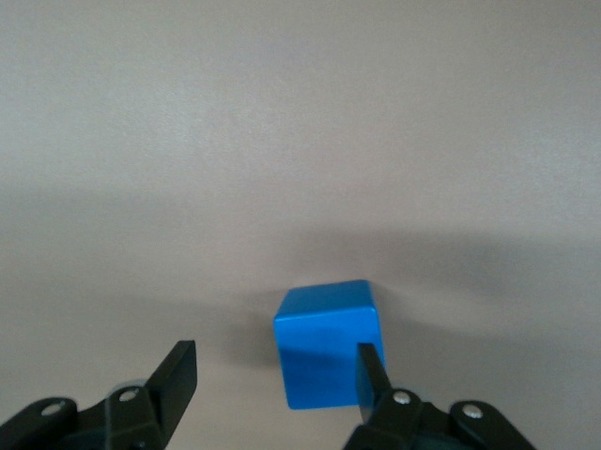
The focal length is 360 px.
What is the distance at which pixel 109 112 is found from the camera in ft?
0.719

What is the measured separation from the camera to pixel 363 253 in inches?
8.37

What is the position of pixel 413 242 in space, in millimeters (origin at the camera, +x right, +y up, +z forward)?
(64, -9, 209)

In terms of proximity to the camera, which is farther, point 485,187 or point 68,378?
point 68,378

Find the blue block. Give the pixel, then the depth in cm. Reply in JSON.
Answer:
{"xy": [326, 341], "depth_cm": 16.7}

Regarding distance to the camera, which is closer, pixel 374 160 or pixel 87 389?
pixel 374 160

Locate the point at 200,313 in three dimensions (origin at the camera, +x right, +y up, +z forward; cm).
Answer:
(-6.4, -5.5, 22.7)

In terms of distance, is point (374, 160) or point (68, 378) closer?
point (374, 160)

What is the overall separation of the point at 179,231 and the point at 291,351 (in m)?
0.104

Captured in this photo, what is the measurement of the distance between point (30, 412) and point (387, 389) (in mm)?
105

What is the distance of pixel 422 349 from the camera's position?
0.215 m

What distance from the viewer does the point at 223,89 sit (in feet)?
0.692

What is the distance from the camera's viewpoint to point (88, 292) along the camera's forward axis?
0.233 metres

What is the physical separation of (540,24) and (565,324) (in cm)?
16.6

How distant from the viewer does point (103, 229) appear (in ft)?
0.747

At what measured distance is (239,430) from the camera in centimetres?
23.3

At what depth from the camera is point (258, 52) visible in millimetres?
207

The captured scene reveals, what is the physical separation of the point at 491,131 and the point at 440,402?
6.34 inches
